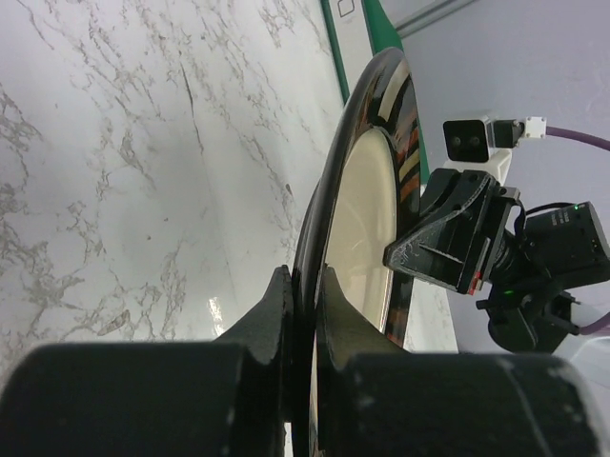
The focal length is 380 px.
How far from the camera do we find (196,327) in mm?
330

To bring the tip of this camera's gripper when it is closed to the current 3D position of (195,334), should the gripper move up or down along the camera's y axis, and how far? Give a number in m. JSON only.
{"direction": "down", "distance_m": 0.074}

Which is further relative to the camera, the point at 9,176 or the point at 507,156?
the point at 507,156

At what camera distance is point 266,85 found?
0.45m

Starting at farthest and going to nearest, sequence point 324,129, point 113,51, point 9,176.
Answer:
point 324,129, point 113,51, point 9,176

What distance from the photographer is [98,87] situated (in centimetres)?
29.5

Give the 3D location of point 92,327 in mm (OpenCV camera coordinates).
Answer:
(-157, 70, 267)

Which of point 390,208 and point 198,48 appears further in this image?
point 198,48

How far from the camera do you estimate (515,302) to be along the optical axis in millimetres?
364

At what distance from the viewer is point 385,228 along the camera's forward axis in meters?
0.26

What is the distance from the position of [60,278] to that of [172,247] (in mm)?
88

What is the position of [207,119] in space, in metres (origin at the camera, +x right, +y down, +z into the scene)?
(-0.103, -0.110, 0.372)

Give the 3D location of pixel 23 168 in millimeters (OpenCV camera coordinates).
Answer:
(-194, -42, 249)

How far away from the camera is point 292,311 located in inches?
3.90

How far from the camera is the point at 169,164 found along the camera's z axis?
0.33 metres

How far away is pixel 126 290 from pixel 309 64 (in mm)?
387

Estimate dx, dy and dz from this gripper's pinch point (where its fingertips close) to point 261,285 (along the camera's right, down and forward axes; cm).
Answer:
(-5.0, 4.0, 24.5)

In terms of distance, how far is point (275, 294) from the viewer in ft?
0.36

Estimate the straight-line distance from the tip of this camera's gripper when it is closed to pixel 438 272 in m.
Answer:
0.18

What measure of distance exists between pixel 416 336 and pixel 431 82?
0.52 meters

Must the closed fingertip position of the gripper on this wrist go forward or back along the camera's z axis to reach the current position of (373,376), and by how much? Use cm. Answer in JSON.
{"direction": "back", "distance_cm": 11.7}

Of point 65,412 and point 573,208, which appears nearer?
point 65,412

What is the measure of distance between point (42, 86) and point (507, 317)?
442mm

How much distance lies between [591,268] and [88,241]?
41.3cm

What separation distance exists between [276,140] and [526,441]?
1.433 ft

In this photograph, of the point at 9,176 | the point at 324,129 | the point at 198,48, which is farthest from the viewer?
the point at 324,129

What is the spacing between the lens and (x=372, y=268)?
250mm
